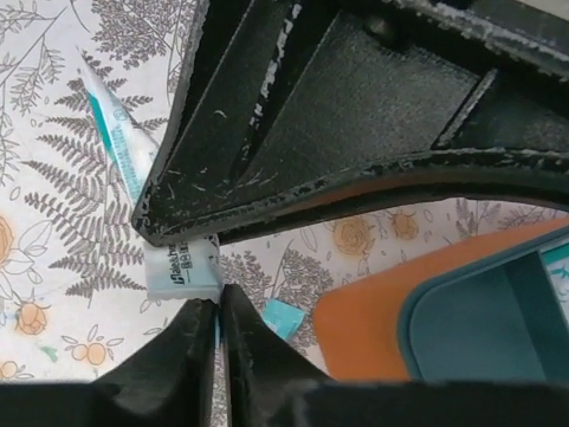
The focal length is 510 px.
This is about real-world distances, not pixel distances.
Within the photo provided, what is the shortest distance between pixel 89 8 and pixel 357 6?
28.8cm

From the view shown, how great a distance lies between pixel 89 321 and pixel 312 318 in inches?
5.51

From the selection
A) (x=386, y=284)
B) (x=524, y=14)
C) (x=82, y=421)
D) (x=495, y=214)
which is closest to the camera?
(x=82, y=421)

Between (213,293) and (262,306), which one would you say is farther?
(262,306)

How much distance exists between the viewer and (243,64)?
11.4cm

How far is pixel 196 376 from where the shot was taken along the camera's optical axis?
80 mm

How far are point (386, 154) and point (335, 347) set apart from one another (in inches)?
8.73

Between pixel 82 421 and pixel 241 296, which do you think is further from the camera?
pixel 241 296

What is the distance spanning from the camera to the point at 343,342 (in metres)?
0.282

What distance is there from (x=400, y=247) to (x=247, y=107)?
0.885 ft

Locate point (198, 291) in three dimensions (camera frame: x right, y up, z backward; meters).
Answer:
(-0.022, -0.020, -0.128)

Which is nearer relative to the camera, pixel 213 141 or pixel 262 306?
pixel 213 141

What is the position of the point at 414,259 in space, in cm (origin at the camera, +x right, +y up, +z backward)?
(8.4, -3.1, -34.9)

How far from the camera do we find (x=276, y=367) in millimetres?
85

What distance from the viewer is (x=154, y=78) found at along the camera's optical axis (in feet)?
1.096

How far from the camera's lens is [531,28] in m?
0.082

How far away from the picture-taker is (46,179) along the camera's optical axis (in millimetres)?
305

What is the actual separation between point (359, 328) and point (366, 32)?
0.599 ft

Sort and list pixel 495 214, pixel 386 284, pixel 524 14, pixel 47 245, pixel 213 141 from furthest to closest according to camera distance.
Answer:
1. pixel 495 214
2. pixel 47 245
3. pixel 386 284
4. pixel 213 141
5. pixel 524 14

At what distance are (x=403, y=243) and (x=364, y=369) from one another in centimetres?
12.2

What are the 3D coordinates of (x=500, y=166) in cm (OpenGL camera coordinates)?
(3.5, 0.8, -8.8)

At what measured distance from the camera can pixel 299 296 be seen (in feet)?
1.111

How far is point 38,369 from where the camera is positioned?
28.6 centimetres
